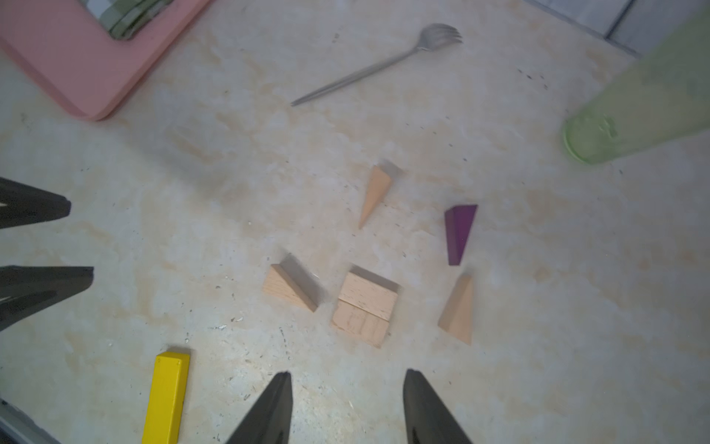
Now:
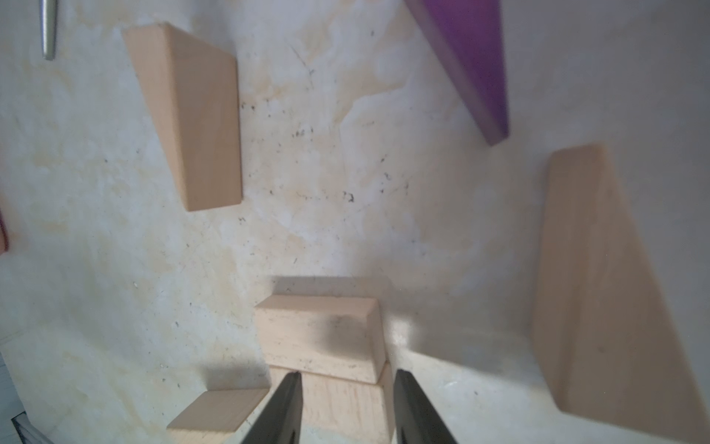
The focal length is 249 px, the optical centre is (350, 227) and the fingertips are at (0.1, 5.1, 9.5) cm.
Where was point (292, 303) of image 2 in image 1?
[365, 277]
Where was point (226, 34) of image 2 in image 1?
[391, 180]
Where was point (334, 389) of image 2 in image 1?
[368, 318]
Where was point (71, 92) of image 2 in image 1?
[292, 126]
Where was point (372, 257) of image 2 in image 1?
[402, 278]
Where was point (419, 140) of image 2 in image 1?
[432, 252]
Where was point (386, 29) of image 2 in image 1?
[437, 220]
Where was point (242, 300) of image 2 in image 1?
[329, 267]
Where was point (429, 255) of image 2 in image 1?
[420, 286]
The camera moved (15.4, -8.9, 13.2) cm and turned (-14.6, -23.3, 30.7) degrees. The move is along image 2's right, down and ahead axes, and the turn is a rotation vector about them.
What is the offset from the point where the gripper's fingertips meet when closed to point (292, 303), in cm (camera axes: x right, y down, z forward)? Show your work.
Same point in image 1: (365, 277)
Lens distortion: small
Without the rotation = (365, 277) rotated by (14.6, 23.3, -30.7) degrees = (480, 172)
Disparity in x = 480 - 292 = 188 px
Pixels from centre = 480 - 350 = 130 px
Depth = (focal length * move right - pixels from centre * move ahead) / disparity = (249 * 15.4 - 130 * 13.2) / 188 = (3834.6 - 1716) / 188 = 2118.6 / 188 = 11.3 cm
Right of the camera ≈ -2.6 cm
Down from the camera ≈ 3.2 cm
From the fingertips = (right, down, depth) - fingertips = (-2.6, 3.2, 11.3) - (0.1, 5.1, 9.5) = (-2.7, -1.9, 1.8) cm
Would the fingertips close on that exact spot? no
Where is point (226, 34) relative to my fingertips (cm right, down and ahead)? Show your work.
Same point in image 1: (391, 180)
Lens distortion: small
Without the rotation = (391, 180) rotated by (14.6, 23.3, -30.7) degrees = (455, 49)
Disparity in x = 455 - 226 = 229 px
Pixels from centre = 455 - 350 = 105 px
Depth = (focal length * move right - pixels from centre * move ahead) / disparity = (249 * 15.4 - 105 * 13.2) / 229 = (3834.6 - 1386) / 229 = 2448.6 / 229 = 10.7 cm
Right of the camera ≈ -5.3 cm
Down from the camera ≈ -7.7 cm
From the fingertips = (right, down, depth) - fingertips = (-5.3, -7.7, 10.7) - (0.1, 5.1, 9.5) = (-5.4, -12.8, 1.2) cm
Would the fingertips close on that exact spot? no
